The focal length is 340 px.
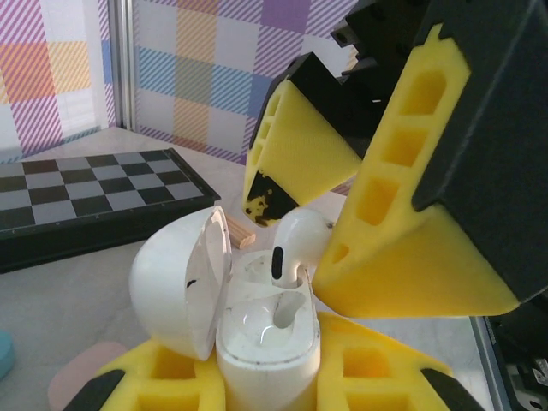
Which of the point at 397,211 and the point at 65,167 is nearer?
the point at 397,211

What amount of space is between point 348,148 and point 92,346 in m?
0.256

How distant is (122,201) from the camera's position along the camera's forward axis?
0.423 metres

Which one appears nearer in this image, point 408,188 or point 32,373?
point 408,188

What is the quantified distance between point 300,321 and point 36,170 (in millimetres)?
504

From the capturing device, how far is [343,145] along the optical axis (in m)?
0.156

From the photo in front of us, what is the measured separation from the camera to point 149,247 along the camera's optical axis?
66 mm

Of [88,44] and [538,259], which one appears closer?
[538,259]

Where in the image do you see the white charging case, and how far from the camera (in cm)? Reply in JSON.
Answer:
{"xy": [265, 347], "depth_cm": 5.9}

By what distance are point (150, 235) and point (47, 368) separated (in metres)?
0.189

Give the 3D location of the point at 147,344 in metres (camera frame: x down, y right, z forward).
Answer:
(0.029, -0.025, 0.069)

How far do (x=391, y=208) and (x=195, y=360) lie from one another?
4.8 cm

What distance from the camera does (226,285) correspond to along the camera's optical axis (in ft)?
0.259

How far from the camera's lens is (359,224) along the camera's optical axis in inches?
2.84

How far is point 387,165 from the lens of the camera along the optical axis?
0.228 feet

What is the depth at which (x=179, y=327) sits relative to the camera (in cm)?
5.7

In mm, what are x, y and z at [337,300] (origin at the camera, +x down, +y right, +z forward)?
(22, 16, 79)

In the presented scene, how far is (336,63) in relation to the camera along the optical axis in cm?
61.5
